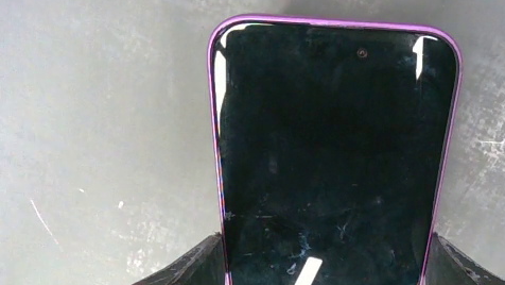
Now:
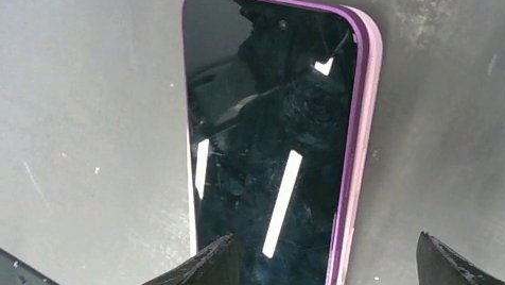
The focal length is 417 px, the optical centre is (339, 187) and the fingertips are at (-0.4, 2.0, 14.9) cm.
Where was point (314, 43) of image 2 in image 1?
[402, 70]
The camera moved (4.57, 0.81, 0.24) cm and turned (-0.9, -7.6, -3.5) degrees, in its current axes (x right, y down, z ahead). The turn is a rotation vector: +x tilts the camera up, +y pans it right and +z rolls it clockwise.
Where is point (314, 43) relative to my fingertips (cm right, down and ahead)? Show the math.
In image 1: (402, 70)
Lens distortion: small
Without the rotation = (402, 70) rotated by (0.9, 7.6, 3.5) degrees = (468, 65)
Shift in x = 468 - 314 = 154 px
Pixels from centre = 468 - 339 = 129 px
Depth = (focal length · move right - pixels from centre · move ahead) / shift = (417 · 4.57 - 129 · 0.24) / 154 = (1905.69 - 30.96) / 154 = 1874.73 / 154 = 12.2 cm
Right of the camera = (x - centre x) · depth / focal length = (314 - 339) · 12.2 / 417 = -0.7 cm
Down from the camera = (y - centre y) · depth / focal length = (43 - 187) · 12.2 / 417 = -4.2 cm
From the fingertips = (right, down, depth) - fingertips = (-0.7, -4.2, 12.2) - (-0.4, 2.0, 14.9) = (-0.3, -6.2, -2.7) cm
If I closed now, would that point be between the fingertips? no
